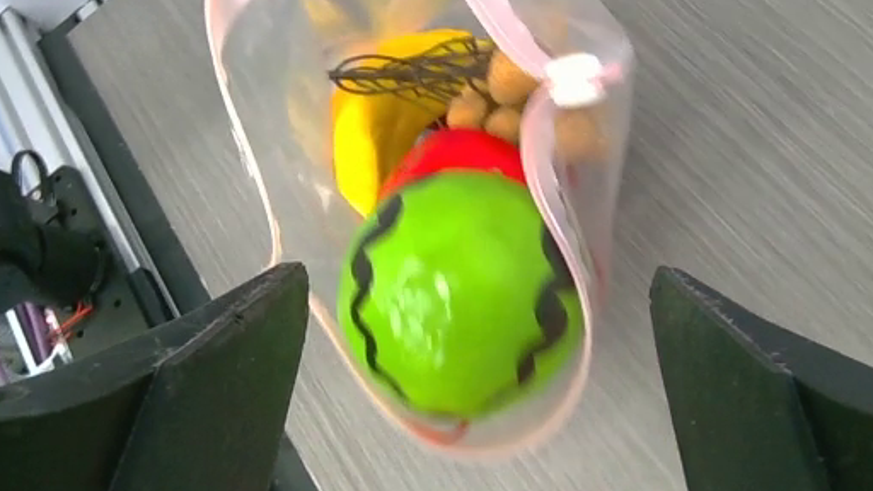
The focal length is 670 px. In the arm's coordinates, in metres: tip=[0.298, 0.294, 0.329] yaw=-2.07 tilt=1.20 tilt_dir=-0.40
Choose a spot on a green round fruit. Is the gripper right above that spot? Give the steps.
Green round fruit: at (461, 317)
Where the gripper would land: (523, 314)
Gap right in the picture ≈ -0.017 m
Gap up in the picture ≈ -0.002 m
Picture right, in the arm's axes = (cos(yaw), sin(yaw)) = (cos(-2.07), sin(-2.07)) = (-0.479, -0.878)
Picture up, in the arm's axes = (-sin(yaw), cos(yaw)) = (0.878, -0.479)
Move = gap right × picture right + gap up × picture up = -0.017 × (-0.479, -0.878) + (-0.002) × (0.878, -0.479) = (0.006, 0.016) m
Goal = tip + move = (0.298, 0.294) + (0.006, 0.016) = (0.304, 0.310) m
Distance to move = √(0.006² + 0.016²) = 0.017 m
Lined up (within 0.02 m)? 0.017 < 0.02, so yes
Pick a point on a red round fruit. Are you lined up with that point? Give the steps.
Red round fruit: at (449, 149)
Where the gripper would land: (523, 314)
Gap right in the picture ≈ -0.027 m
Gap up in the picture ≈ 0.058 m
Picture right, in the arm's axes = (cos(yaw), sin(yaw)) = (cos(-2.07), sin(-2.07)) = (-0.479, -0.878)
Picture up, in the arm's axes = (-sin(yaw), cos(yaw)) = (0.878, -0.479)
Move = gap right × picture right + gap up × picture up = -0.027 × (-0.479, -0.878) + 0.058 × (0.878, -0.479) = (0.064, -0.004) m
Goal = tip + move = (0.298, 0.294) + (0.064, -0.004) = (0.362, 0.290) m
Distance to move = √(0.064² + (-0.004)²) = 0.064 m
Lined up (within 0.02 m)? 0.064 ≥ 0.02, so no
